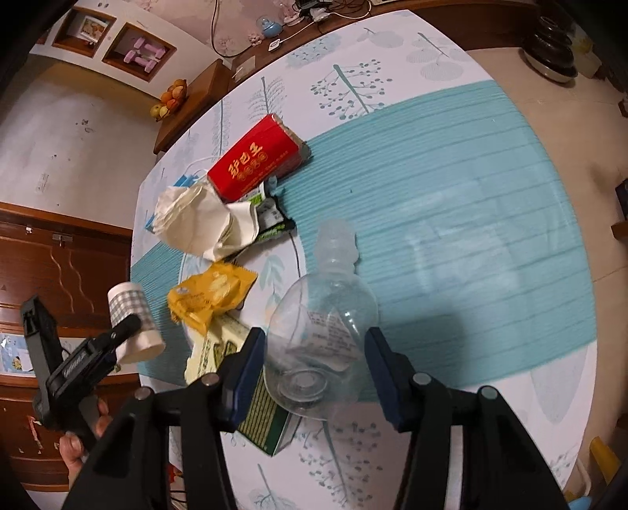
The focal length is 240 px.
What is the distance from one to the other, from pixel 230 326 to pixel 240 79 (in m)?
1.195

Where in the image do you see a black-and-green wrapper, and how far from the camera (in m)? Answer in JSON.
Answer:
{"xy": [274, 219], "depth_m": 0.205}

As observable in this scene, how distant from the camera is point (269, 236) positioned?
0.201 metres

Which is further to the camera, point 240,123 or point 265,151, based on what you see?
point 240,123

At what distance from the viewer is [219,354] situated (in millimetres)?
193

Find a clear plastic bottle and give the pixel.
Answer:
(325, 325)

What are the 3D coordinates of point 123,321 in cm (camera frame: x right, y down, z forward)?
(-19.6, 5.2, 18.3)

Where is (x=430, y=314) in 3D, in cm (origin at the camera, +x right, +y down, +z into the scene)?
(7.6, 2.9, 14.3)

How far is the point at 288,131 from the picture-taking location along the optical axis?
171mm

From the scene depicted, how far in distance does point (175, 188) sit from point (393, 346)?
0.249m

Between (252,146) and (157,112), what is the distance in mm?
1269

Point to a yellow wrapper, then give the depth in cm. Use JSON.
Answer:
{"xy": [212, 294], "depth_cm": 20.3}

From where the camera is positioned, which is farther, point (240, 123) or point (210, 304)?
point (240, 123)

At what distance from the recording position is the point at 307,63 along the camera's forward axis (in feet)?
0.739

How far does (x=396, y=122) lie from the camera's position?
166 mm

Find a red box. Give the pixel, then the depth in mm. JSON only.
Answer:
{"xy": [255, 161], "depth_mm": 185}

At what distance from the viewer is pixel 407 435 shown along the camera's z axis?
5.39 inches

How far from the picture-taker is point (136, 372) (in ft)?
4.611

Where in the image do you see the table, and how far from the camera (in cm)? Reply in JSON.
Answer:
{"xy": [471, 235], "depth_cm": 13.4}

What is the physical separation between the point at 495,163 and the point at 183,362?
0.401 m

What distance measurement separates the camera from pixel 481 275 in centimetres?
12.9

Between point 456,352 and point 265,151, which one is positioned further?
point 265,151
